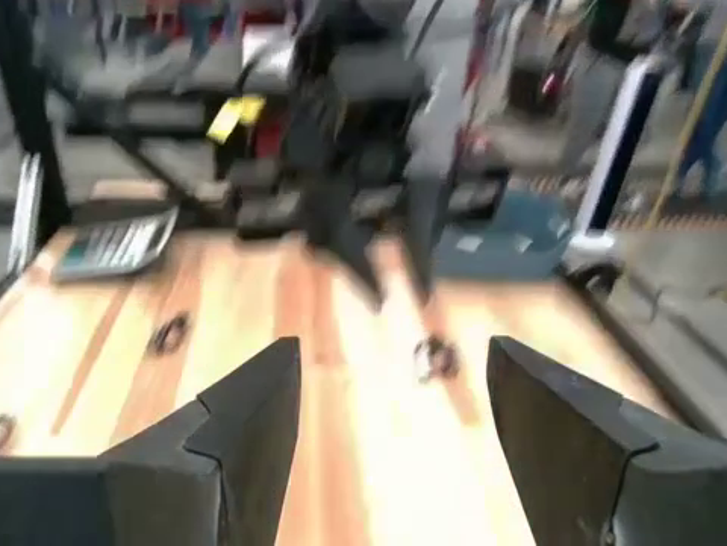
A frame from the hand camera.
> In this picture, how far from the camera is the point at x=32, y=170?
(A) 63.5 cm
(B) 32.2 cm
A
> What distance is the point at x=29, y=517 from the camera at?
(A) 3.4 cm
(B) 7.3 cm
A
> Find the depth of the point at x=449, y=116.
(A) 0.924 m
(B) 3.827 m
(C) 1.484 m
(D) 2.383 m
D
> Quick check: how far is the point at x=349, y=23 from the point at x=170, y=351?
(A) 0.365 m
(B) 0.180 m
A
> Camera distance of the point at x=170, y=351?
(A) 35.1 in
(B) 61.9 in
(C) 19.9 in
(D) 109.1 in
C
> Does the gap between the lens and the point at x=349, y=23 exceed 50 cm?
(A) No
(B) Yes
A
